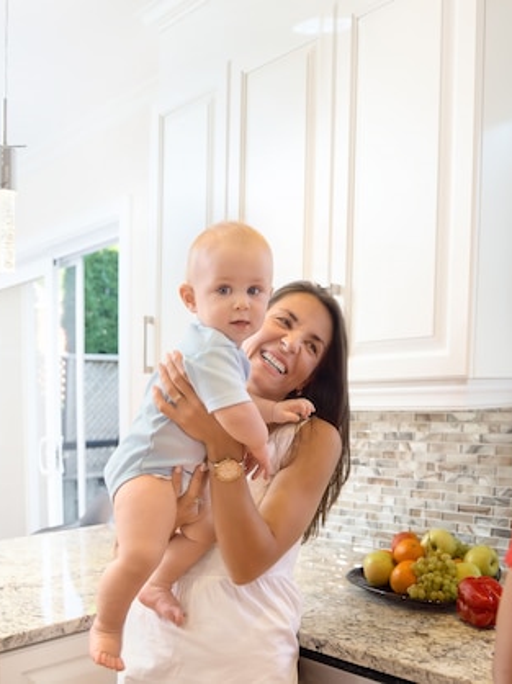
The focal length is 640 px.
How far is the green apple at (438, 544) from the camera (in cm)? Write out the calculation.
Edge pixels: (422, 542), (458, 542)
True size: about 8.5 cm
Size in pixels = 458 - 422 = 36 px
Depth = focal length * true size / size in pixels = 640 * 8.5 / 36 = 151.1 cm
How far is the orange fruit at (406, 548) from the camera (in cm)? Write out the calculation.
Edge pixels: (392, 550), (424, 550)
True size: about 7.5 cm
Size in pixels = 424 - 392 = 32 px
Depth = focal length * true size / size in pixels = 640 * 7.5 / 32 = 150.0 cm
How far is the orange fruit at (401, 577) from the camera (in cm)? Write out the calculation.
Edge pixels: (403, 560), (403, 594)
True size: about 7.6 cm
Size in pixels = 594 - 560 = 34 px
Depth = focal length * true size / size in pixels = 640 * 7.6 / 34 = 143.1 cm
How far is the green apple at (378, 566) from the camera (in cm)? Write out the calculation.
Edge pixels: (379, 549), (379, 587)
True size: about 8.8 cm
Size in pixels = 587 - 549 = 38 px
Depth = focal length * true size / size in pixels = 640 * 8.8 / 38 = 148.2 cm
